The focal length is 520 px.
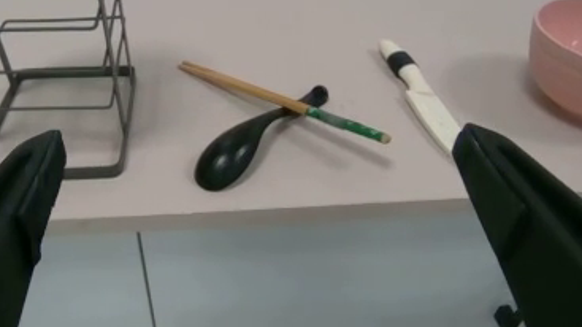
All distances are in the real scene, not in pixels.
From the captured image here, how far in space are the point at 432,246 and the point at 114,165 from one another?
0.271 metres

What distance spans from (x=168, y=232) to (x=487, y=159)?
0.306 meters

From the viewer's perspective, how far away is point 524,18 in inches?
25.98

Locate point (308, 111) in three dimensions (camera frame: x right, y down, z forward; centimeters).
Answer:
(1.3, -4.2, 43.7)

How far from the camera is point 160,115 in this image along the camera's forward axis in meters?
0.459

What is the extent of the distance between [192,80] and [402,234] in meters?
0.244

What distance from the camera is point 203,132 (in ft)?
1.451

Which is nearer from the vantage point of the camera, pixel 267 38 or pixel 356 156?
pixel 356 156

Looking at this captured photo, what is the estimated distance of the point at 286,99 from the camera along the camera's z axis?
0.447 metres

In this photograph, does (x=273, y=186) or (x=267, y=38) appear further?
(x=267, y=38)

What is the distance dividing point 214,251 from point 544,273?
0.335 m

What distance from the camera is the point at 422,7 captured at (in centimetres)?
67.0

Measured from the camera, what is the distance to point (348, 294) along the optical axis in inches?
19.16

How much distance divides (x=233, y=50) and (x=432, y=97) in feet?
0.686

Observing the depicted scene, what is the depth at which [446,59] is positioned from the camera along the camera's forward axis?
567mm

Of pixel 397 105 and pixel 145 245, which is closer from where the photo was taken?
pixel 145 245

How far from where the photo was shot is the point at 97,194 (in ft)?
1.238

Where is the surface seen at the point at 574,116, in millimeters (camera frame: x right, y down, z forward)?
(252, -41, 500)

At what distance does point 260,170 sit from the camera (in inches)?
16.16

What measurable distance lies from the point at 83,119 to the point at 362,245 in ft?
0.864

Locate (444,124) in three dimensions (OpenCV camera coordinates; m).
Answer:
(0.129, -0.033, 0.463)
